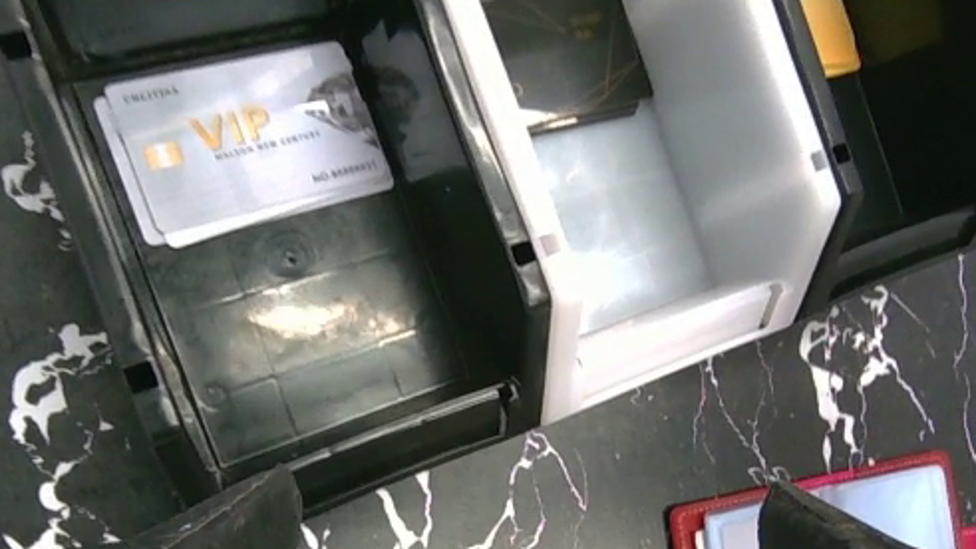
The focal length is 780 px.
Picture the camera frozen in place: which way must the white VIP card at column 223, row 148 move to reach the horizontal centre of the image?
Right
Is the white VIP card narrower than 0.099 metres or not?
Yes
